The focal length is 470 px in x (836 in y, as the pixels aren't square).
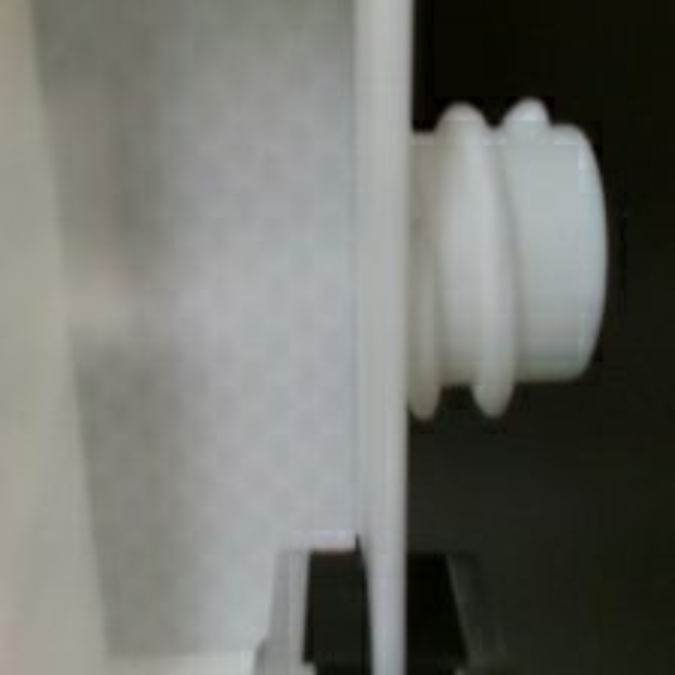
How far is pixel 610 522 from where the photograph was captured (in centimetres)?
11.1

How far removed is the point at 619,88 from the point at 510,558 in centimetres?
6.2

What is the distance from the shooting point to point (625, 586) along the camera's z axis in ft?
0.372

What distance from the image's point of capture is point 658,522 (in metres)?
0.110

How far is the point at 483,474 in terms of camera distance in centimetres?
10.9

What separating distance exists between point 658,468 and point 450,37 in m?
0.072

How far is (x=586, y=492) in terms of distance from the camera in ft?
0.360

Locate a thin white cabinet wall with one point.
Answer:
[384, 302]

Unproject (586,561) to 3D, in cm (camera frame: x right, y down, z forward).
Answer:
(5.7, 3.0, 11.3)

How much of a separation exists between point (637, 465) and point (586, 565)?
0.017 m

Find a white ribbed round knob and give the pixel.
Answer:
(513,257)

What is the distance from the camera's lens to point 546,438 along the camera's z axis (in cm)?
10.7

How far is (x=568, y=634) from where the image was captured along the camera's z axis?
116 millimetres

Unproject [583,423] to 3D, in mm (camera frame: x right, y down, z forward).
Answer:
(54, 12, 107)

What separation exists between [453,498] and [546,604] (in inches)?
1.11

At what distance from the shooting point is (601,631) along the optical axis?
11.6cm
